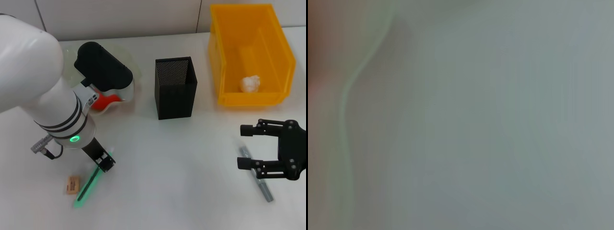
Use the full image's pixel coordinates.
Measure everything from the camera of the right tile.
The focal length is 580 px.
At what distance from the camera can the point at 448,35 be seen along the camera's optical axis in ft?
0.713

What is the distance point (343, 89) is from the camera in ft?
0.492

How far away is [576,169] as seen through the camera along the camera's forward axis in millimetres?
208

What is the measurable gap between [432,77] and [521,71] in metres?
0.033

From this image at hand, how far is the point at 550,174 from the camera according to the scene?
0.681 ft

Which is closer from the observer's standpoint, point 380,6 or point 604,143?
point 380,6

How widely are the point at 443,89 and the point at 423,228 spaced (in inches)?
1.98

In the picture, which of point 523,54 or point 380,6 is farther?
point 523,54

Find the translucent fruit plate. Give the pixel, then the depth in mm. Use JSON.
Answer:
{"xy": [322, 98], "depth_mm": 159}

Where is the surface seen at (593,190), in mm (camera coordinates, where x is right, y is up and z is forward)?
(46, -26, 207)

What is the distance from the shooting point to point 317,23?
0.188 meters

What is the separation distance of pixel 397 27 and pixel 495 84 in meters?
0.042

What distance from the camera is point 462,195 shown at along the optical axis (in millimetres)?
206

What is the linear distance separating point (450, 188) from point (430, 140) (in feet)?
0.061

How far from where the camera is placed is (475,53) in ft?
0.709

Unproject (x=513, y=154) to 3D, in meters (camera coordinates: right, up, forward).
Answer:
(0.019, -0.014, 0.209)

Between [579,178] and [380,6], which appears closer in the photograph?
[380,6]

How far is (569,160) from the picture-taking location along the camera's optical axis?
0.209 meters
